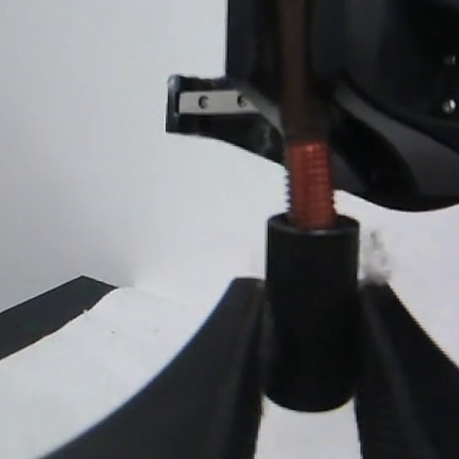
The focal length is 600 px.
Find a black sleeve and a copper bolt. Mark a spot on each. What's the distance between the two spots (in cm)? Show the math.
Black sleeve: at (314, 309), depth ≈ 10.3 cm
Copper bolt: at (297, 73), depth ≈ 10.2 cm
Gap in the image plane ≈ 4.1 cm
Depth gap = 10.3 − 10.2 = 0.1 cm
Straight-line distance = √(gap in the image plane² + depth gap²) = √(4.1² + 0.1²) = 4.1 cm
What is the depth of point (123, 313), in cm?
78.4
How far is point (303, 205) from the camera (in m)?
0.107
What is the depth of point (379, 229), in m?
0.685
